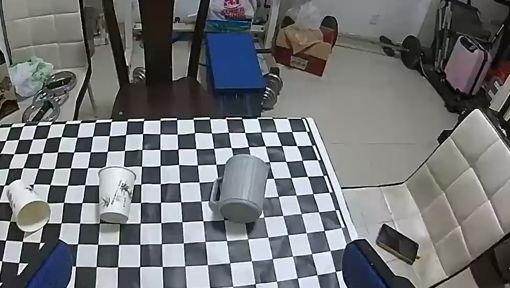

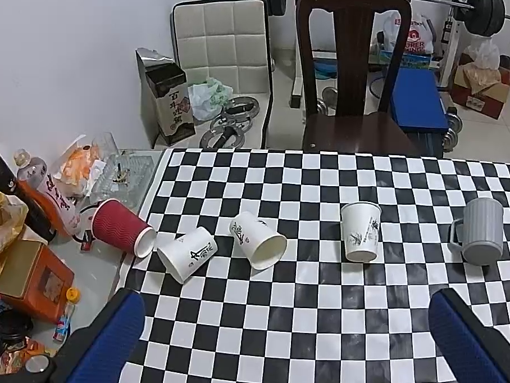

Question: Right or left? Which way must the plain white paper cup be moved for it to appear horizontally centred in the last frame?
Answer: left

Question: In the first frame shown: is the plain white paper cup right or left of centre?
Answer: left

